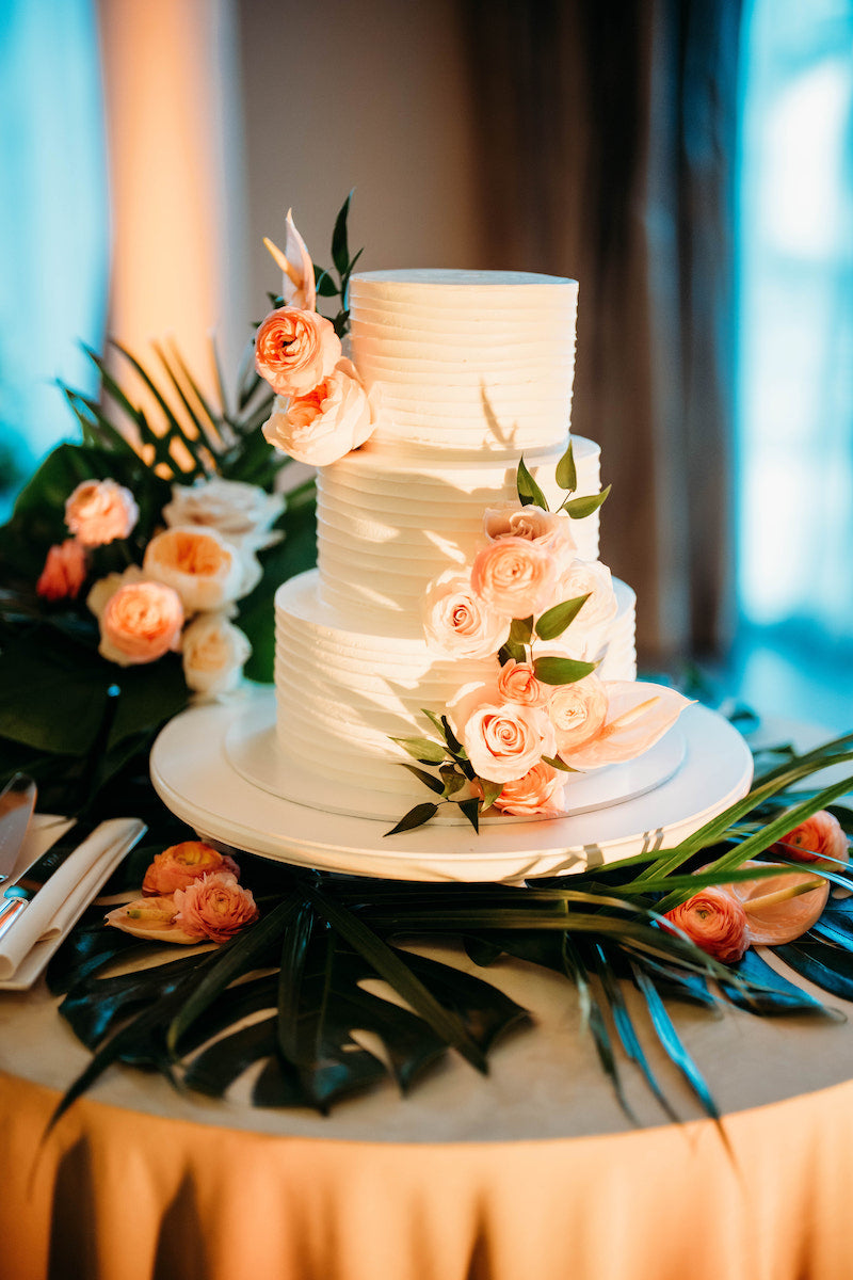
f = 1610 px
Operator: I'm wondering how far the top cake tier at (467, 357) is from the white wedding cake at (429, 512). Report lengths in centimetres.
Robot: About 11.1 cm
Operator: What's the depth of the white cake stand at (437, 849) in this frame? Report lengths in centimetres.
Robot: About 104.9 cm
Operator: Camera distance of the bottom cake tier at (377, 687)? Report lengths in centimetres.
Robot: About 113.8 cm
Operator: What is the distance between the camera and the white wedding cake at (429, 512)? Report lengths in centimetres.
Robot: About 112.5 cm
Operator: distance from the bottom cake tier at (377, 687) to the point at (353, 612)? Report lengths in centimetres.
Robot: About 7.0 cm
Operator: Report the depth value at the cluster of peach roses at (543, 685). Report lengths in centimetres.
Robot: About 107.1 cm
